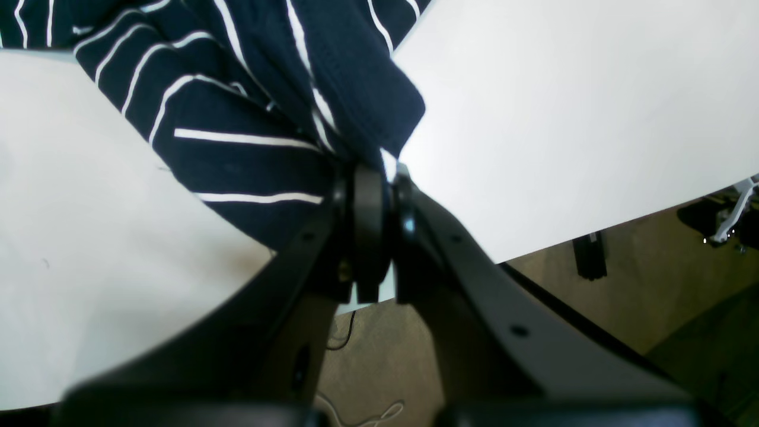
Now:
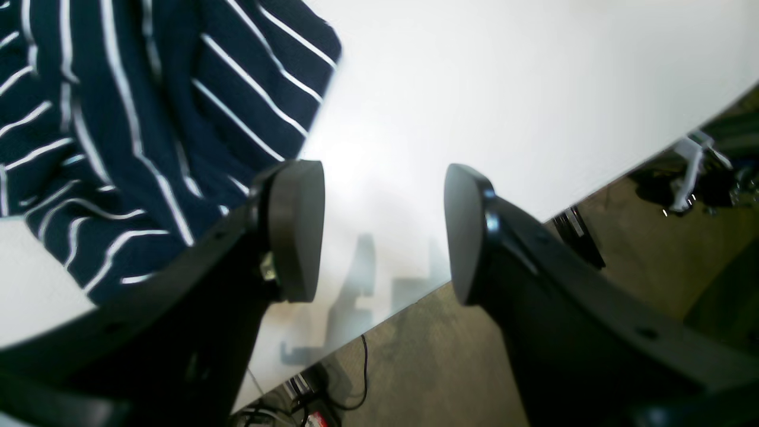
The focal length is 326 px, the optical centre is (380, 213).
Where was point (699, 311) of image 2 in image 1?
[677, 337]
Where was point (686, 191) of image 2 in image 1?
[730, 225]
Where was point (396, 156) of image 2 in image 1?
[485, 106]
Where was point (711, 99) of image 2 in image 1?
out of view
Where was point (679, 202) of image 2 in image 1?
[720, 234]
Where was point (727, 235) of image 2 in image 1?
[729, 275]
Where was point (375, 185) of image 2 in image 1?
[454, 132]
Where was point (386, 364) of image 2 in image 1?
[372, 314]
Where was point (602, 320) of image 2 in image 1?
on the gripper
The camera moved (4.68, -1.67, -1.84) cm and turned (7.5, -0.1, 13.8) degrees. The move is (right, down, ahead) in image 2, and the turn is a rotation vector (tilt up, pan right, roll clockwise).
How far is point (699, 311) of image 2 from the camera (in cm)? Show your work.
Match in image 1: (677, 337)
Lens distortion: small
Corrected for the turn = (677, 337) rotated by (-7.5, 0.1, -13.8) degrees = (719, 308)
Parallax in x = 719 - 699 = 20 px
Pixels from centre = 719 - 380 = 339 px
Depth = (focal length * move right - pixels from centre * move ahead) / parallax = (326 * 4.68 - 339 * (-1.84)) / 20 = (1525.68 - (-623.76)) / 20 = 2149.44 / 20 = 107.5 cm
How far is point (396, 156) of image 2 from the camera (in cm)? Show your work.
Match in image 1: (485, 106)
Lens distortion: small
Corrected for the turn = (485, 106) rotated by (-7.5, 0.1, -13.8) degrees = (459, 130)
Parallax in x = 459 - 396 = 63 px
Pixels from centre = 459 - 380 = 79 px
Depth = (focal length * move right - pixels from centre * move ahead) / parallax = (326 * 4.68 - 79 * (-1.84)) / 63 = (1525.68 - (-145.36)) / 63 = 1671.04 / 63 = 26.5 cm
